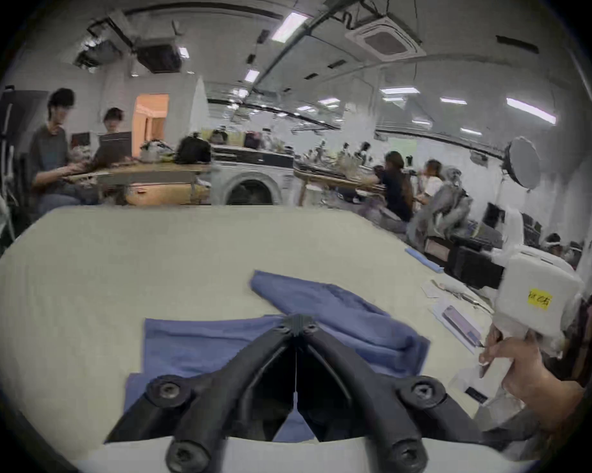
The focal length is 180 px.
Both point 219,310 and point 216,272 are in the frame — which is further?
point 216,272

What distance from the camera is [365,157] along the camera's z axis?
381.3 cm

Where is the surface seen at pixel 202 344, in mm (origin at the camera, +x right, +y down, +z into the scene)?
(-155, 181, 245)

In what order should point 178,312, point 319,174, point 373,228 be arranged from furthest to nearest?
point 319,174, point 373,228, point 178,312

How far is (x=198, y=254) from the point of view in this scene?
47.0 cm

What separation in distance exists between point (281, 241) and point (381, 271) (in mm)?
365

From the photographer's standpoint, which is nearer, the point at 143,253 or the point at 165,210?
the point at 143,253

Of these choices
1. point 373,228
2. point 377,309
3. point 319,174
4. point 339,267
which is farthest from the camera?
point 319,174

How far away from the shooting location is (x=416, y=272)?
0.625 meters

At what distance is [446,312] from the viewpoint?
40.4 centimetres

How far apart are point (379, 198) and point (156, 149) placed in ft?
6.107

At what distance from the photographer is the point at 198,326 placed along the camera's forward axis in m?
0.273

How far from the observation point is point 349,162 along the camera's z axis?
58.86 inches

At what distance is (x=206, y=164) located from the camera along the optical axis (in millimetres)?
948

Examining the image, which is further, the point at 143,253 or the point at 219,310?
the point at 143,253

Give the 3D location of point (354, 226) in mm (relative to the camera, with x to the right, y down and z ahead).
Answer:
(321, -55, 976)

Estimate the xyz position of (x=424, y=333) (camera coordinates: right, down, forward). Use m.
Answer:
(0.322, 0.243, 0.343)

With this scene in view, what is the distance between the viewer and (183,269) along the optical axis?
396 millimetres

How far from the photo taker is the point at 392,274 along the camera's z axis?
1.900 ft

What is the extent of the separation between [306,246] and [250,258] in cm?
21.9

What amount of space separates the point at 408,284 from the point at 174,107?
6376mm

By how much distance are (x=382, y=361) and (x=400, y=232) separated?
1.413m

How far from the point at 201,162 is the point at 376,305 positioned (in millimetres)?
1159
